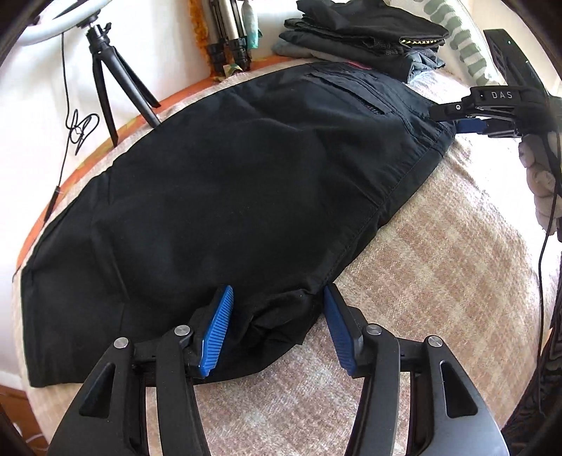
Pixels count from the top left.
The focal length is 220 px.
> Give me the depth of the spot at [192, 150].
[A] 79 millimetres
[B] 378 millimetres
[C] 173 millimetres
C
> For this image, is the camera closer to the spot at [366, 244] or not, when compared with the spot at [377, 62]?
[A] No
[B] Yes
B
> For the log: distance between the spot at [181, 67] and the spot at [377, 62]?
[A] 181 millimetres
[B] 331 millimetres
B
> Under 200 millimetres from the camera, the spot at [301, 51]?
[A] No
[B] Yes
A
> Compute the norm of the vector from the spot at [366, 244] to the spot at [128, 81].
[A] 334 millimetres
[B] 664 millimetres
[C] 168 millimetres
[D] 84 millimetres
A
> From the camera, how far is the spot at [128, 81]?
[A] 267 millimetres
[B] 181 millimetres
[C] 123 millimetres
[D] 83 millimetres
B
